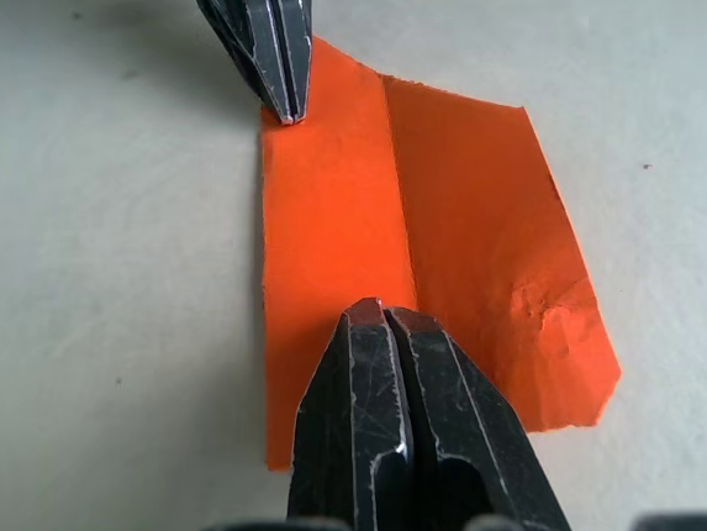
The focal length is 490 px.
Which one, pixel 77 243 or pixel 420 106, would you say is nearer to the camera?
pixel 77 243

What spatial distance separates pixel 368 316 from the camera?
0.087 metres

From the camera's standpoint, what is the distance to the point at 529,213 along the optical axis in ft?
0.386

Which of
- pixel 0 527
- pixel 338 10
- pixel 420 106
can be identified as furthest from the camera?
pixel 338 10

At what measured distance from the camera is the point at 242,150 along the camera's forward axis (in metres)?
0.136

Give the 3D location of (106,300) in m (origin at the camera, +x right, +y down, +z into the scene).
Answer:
(-0.059, 0.008, 0.115)

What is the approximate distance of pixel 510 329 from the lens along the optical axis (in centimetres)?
10.2

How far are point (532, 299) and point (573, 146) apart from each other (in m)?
0.061

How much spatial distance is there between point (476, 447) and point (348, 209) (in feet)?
0.250

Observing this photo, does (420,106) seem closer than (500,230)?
No

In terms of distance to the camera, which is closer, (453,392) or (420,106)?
(453,392)

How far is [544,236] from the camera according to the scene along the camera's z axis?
0.113 m

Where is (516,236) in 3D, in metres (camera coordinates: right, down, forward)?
(0.038, -0.007, 0.114)

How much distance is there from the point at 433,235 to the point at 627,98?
0.085 metres

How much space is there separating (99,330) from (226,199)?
4.4 centimetres

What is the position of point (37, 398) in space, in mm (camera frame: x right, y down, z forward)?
(-69, 29, 104)

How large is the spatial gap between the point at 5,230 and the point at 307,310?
3.20 inches

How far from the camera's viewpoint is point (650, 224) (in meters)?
0.129

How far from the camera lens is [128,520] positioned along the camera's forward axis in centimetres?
9.4

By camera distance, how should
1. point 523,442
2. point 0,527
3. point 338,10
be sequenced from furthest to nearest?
point 338,10, point 0,527, point 523,442

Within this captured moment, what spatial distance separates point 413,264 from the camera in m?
0.119

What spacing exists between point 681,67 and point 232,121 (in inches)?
5.72

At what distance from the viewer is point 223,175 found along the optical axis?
132mm
